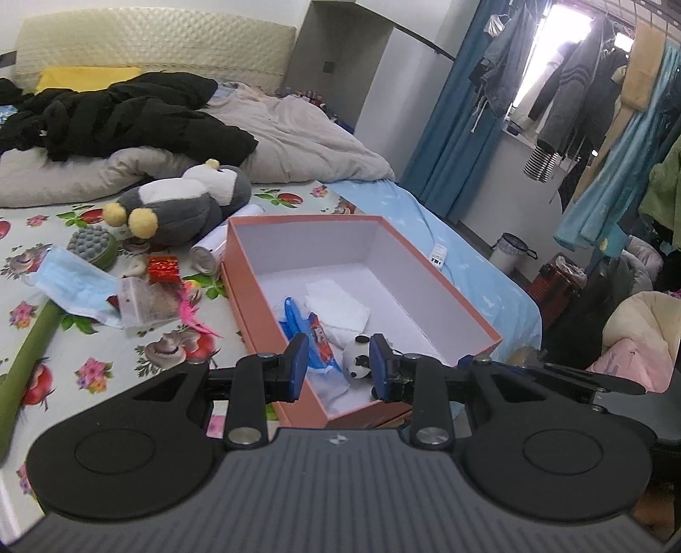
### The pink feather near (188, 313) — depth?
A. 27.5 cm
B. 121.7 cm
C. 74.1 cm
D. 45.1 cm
D

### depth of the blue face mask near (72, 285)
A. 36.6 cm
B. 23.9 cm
A

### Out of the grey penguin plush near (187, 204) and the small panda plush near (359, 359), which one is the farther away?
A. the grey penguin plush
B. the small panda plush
A

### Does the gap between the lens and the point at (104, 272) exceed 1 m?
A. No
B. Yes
A

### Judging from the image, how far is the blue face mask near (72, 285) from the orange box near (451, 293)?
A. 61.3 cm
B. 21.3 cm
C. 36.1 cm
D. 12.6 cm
A

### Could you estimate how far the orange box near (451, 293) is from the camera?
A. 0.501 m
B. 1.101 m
A

